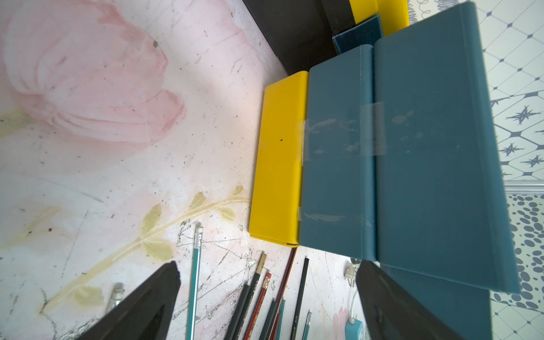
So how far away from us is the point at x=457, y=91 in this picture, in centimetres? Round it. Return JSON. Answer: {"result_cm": 14}
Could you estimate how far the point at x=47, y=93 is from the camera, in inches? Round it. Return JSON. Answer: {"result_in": 5}
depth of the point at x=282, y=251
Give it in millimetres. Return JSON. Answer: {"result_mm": 313}
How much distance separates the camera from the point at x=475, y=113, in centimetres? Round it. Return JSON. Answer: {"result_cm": 13}
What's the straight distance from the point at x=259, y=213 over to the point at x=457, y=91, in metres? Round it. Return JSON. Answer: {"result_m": 0.21}
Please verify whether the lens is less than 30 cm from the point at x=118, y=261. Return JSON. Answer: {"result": true}
